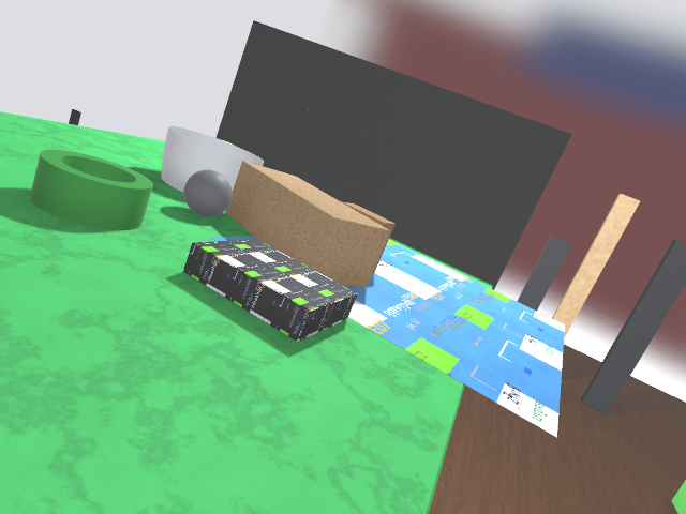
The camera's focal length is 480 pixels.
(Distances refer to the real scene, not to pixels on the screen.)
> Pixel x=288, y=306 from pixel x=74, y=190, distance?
24.9 centimetres
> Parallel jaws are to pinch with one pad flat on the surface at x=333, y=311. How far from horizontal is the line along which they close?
0°
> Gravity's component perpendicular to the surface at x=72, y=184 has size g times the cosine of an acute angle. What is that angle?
90°
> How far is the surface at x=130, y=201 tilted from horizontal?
90°
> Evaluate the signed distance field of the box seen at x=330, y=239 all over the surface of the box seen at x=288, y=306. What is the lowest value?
4.5 centimetres
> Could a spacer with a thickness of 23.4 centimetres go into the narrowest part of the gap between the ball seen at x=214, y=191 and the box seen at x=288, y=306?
no
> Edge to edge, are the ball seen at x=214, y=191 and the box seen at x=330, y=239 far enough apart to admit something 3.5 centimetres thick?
no
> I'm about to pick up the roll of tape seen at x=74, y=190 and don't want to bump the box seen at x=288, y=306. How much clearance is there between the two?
9.9 centimetres
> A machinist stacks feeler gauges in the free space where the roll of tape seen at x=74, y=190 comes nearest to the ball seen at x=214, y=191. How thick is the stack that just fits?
8.4 centimetres
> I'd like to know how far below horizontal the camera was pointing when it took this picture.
13°
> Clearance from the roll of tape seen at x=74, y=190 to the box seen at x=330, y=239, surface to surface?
16.3 centimetres
